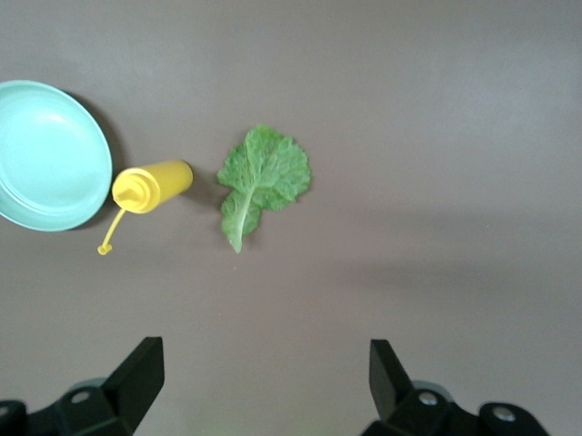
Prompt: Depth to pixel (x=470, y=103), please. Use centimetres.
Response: 47.0 cm.

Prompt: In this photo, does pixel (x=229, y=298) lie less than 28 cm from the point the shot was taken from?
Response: No.

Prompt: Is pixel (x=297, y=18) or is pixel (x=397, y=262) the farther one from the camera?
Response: Pixel (x=397, y=262).

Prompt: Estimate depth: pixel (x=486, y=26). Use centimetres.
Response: 44.7 cm.

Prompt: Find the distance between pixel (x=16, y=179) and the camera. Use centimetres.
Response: 49.3 cm.

